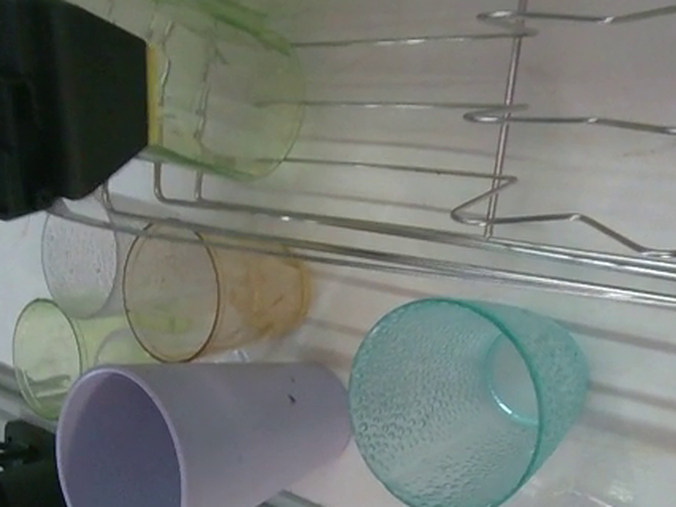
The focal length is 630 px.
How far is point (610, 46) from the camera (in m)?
0.27
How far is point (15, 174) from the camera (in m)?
0.19
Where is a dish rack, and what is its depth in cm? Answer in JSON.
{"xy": [437, 216], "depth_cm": 31.9}
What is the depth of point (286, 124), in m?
0.36
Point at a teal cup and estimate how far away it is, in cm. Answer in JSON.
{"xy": [468, 391], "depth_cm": 30.1}
